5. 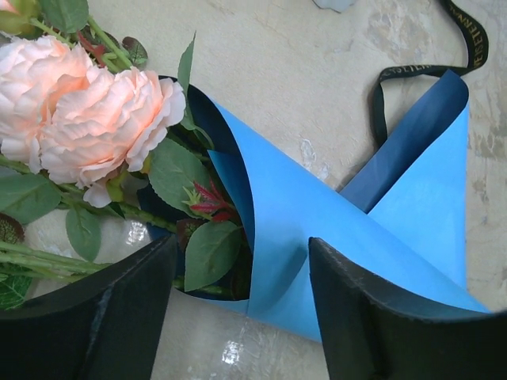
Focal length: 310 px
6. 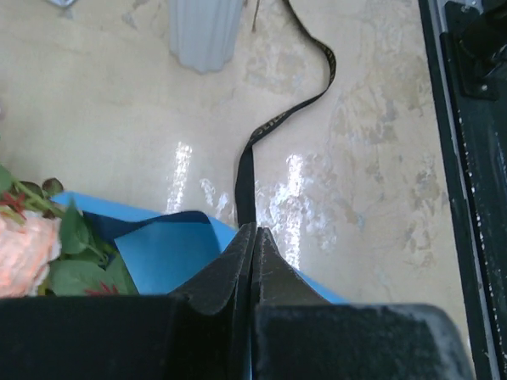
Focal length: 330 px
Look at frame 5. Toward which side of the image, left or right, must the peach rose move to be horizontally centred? right
